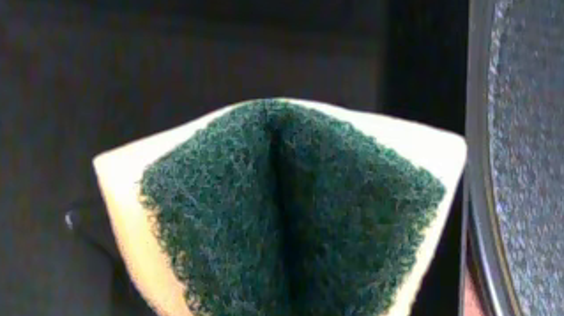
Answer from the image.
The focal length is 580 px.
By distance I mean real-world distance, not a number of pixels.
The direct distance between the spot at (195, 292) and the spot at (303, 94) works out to 11 cm.
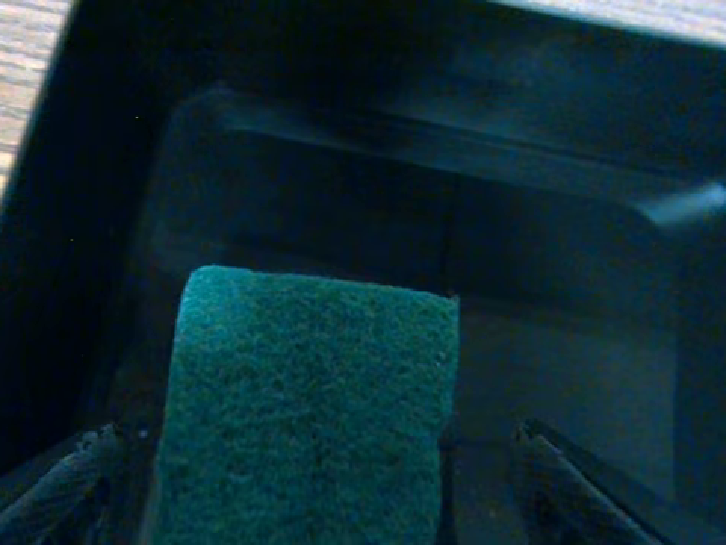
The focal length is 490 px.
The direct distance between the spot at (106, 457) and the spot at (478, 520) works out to 9 cm.
